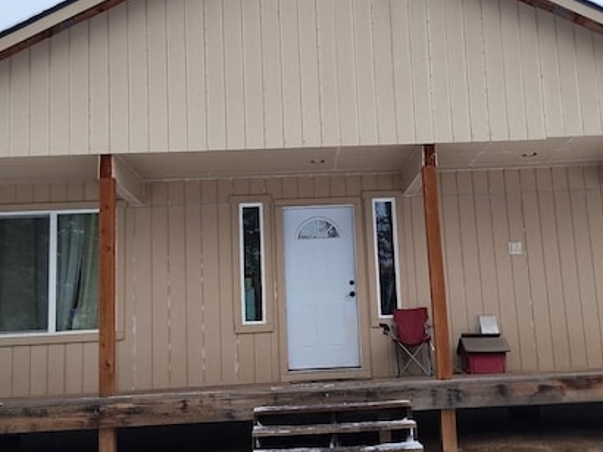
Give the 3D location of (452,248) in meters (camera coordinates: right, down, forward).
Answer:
(1.71, 0.25, 8.43)

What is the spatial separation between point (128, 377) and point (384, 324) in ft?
9.27

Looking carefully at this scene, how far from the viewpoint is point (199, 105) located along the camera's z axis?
692 cm

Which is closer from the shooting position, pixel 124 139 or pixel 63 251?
pixel 124 139

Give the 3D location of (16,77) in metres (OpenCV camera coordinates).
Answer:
(-2.56, -1.34, 6.93)

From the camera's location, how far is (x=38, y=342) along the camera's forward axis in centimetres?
823

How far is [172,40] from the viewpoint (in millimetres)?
7022

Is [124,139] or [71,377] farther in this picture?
[71,377]

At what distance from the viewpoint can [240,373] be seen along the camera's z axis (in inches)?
324

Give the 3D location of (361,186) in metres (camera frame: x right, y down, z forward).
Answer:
(0.68, -0.45, 8.53)

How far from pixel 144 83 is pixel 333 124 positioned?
5.79 ft

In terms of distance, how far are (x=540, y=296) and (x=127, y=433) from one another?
4.77 m

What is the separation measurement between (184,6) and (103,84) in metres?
1.05

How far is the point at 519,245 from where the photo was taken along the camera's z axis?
27.7ft

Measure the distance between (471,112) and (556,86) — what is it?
86cm

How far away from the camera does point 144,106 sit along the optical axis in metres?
6.93

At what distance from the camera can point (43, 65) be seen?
695cm

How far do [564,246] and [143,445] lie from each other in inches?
201

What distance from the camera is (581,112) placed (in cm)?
691

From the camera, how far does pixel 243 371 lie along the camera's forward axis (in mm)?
8229
